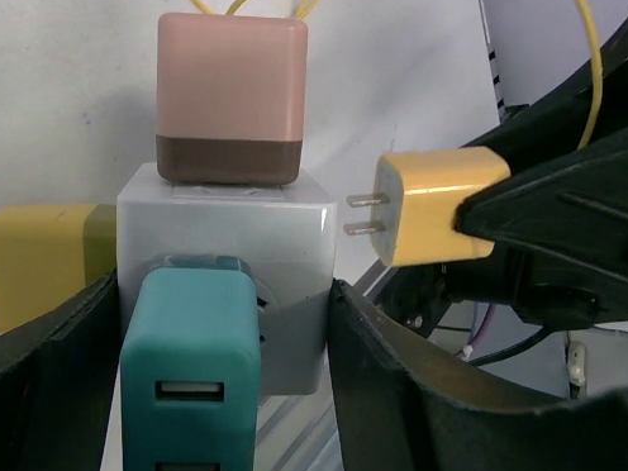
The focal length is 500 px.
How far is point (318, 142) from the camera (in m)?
0.334
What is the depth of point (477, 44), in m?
0.510
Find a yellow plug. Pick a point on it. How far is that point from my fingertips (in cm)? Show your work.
Where the fingertips would meet: at (229, 287), depth ≈ 14.9 cm
Yellow plug: at (420, 186), depth ≈ 17.5 cm
Forward = object depth − fingertip depth = 17.5 − 14.9 = 2.6 cm
Right of the fingertips ≈ 6.7 cm
Down from the fingertips ≈ -3.2 cm
Straight-line distance = √(forward² + right² + down²) = √(2.6² + 6.7² + (-3.2)²) = 7.9 cm
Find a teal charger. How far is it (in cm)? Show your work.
Position in the image: (190, 377)
Edges: (120, 384), (260, 384)
Apparent size = 260 − 120 = 140 px
True size ≈ 2.6 cm
Distance = focal length × true size ÷ apparent size = 500 × 2.6 ÷ 140 = 9.3 cm
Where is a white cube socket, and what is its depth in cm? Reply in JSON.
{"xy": [280, 231], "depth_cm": 12.9}
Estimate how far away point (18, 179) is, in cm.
20.2
